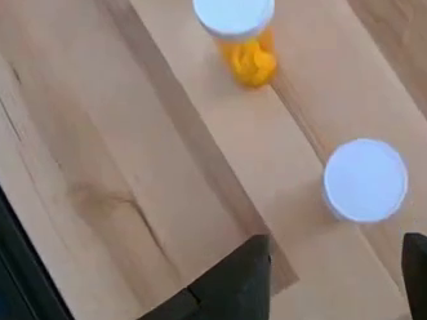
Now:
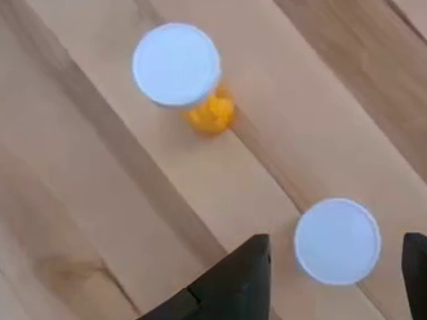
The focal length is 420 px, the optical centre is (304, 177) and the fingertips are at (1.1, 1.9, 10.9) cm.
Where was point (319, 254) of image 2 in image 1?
[348, 188]
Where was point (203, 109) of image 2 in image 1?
[246, 57]
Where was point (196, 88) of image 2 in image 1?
[248, 21]
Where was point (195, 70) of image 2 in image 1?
[250, 4]
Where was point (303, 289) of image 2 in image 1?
[319, 241]
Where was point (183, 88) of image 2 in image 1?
[237, 19]
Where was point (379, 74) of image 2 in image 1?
[419, 49]
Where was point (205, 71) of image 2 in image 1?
[259, 7]
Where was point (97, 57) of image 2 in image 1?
[153, 6]
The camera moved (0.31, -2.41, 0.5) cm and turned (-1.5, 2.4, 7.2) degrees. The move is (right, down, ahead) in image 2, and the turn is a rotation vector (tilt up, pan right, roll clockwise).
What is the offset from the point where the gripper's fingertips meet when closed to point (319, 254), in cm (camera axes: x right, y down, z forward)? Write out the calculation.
In image 1: (348, 188)
Lens distortion: small
With the camera's turn undone = (348, 188) rotated by (1.5, -2.4, -7.2) degrees = (331, 173)
Disparity in y = 173 - 254 = -81 px
Pixels from centre = 173 - 177 = -4 px
Depth = (focal length * move down - pixels from centre * move ahead) / disparity = (420 * (-2.41) - (-4) * 0.5) / (-81) = (-1012.2 - (-2)) / (-81) = -1010.2 / (-81) = 12.5 cm
Right of the camera = (x - centre x) * depth / focal length = (319 - 304) * 12.5 / 420 = 0.4 cm
Down from the camera = (y - centre y) * depth / focal length = (254 - 177) * 12.5 / 420 = 2.3 cm
From the fingertips = (right, down, depth) - fingertips = (0.4, 2.3, 12.5) - (1.1, 1.9, 10.9) = (-0.7, 0.4, 1.6) cm
Between the fingers? maybe
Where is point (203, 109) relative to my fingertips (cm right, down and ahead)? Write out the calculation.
In image 1: (246, 57)
Lens distortion: small
With the camera's turn undone = (246, 57) rotated by (1.5, -2.4, -7.2) degrees = (212, 54)
Disparity in y = 54 - 109 = -55 px
Pixels from centre = 54 - 177 = -123 px
Depth = (focal length * move down - pixels from centre * move ahead) / disparity = (420 * (-2.41) - (-123) * 0.5) / (-55) = (-1012.2 - (-61.5)) / (-55) = -950.7 / (-55) = 17.3 cm
Right of the camera = (x - centre x) * depth / focal length = (203 - 304) * 17.3 / 420 = -4.2 cm
Down from the camera = (y - centre y) * depth / focal length = (109 - 177) * 17.3 / 420 = -2.8 cm
From the fingertips = (right, down, depth) - fingertips = (-4.2, -2.8, 17.3) - (1.1, 1.9, 10.9) = (-5.3, -4.7, 6.4) cm
Between the fingers? no
